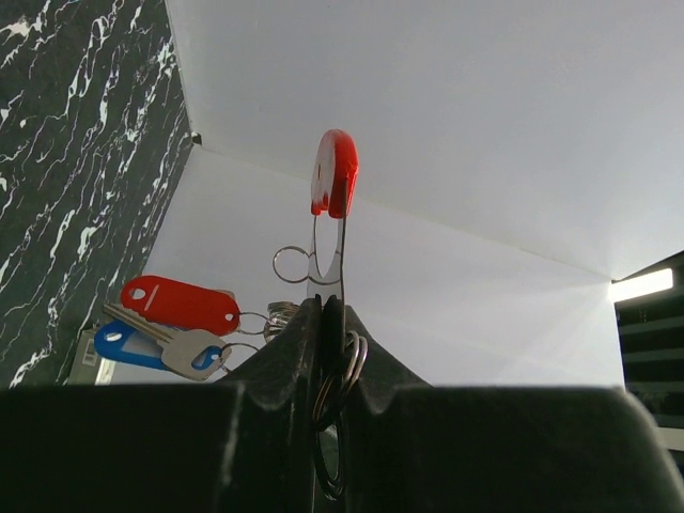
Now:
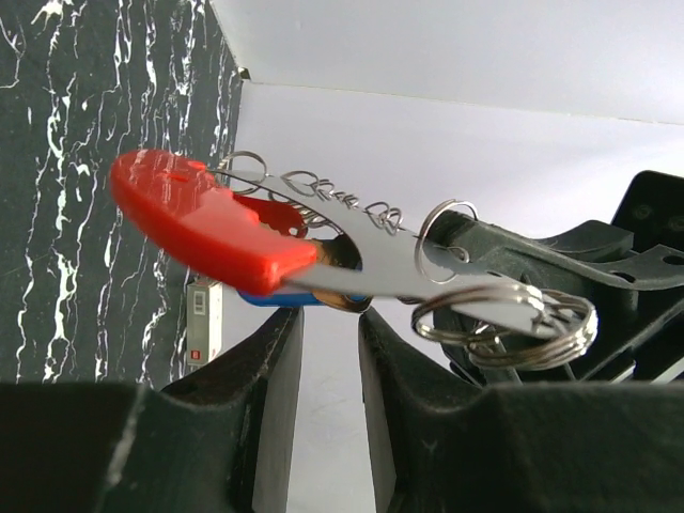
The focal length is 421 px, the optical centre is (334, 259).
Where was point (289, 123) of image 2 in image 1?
[230, 192]
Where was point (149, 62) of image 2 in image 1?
[103, 102]
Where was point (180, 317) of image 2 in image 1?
[64, 364]
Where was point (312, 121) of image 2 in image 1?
[253, 195]
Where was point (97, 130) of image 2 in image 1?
[29, 150]
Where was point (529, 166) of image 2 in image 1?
[443, 275]
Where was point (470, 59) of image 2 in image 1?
[404, 172]
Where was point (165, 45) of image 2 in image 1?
[124, 92]
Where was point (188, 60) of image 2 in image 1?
[144, 111]
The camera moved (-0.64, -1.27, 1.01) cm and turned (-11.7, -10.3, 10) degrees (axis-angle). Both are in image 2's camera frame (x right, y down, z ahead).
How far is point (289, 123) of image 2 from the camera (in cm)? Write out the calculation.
Match in image 1: (230, 192)
Lens distortion: small
Without the rotation = (230, 192) rotated by (11.7, 10.3, -10) degrees = (287, 117)
Shift in y = 117 − 123 = -6 px, too small to triangulate
Depth ≈ 79.7 cm
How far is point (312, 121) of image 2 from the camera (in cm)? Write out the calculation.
Match in image 1: (253, 195)
Lens distortion: small
Without the rotation = (253, 195) rotated by (11.7, 10.3, -10) degrees = (310, 115)
Shift in y = 115 − 121 = -6 px, too small to triangulate
Depth ≈ 79.8 cm
